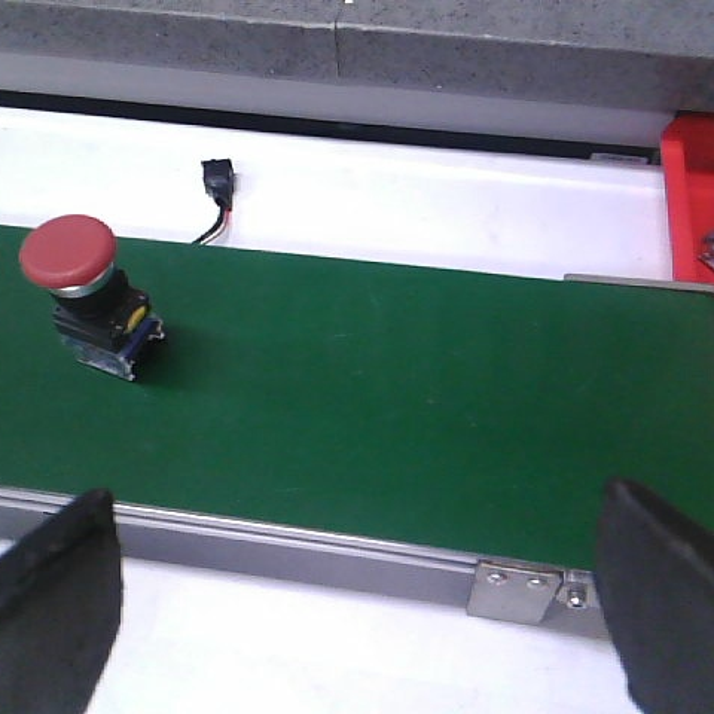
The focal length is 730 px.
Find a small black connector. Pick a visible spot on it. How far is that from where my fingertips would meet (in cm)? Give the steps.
Where the fingertips would meet: at (372, 541), depth ≈ 11.7 cm
Small black connector: at (217, 170), depth ≈ 50.8 cm
Ahead = object depth - fingertip depth = 50.8 - 11.7 = 39.1 cm
Right of the fingertips ≈ -9.7 cm
Down from the fingertips ≈ -14.9 cm
Total distance = sqrt(ahead^2 + right^2 + down^2) = sqrt(39.1^2 + (-9.7)^2 + (-14.9)^2) = 43.0 cm
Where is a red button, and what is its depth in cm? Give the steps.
Position in the image: (69, 249)
Edge pixels: (19, 258), (115, 244)
Apparent size = sqrt((115 - 19)^2 + (258 - 244)^2) = 97 px
Actual size ≈ 3.6 cm
Depth = focal length * actual size / apparent size = 730 * 3.6 / 97 = 27.1 cm
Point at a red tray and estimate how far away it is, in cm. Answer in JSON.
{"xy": [707, 149], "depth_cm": 48.6}
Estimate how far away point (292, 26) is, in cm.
46.4
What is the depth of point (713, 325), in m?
0.350
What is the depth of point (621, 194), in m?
0.499
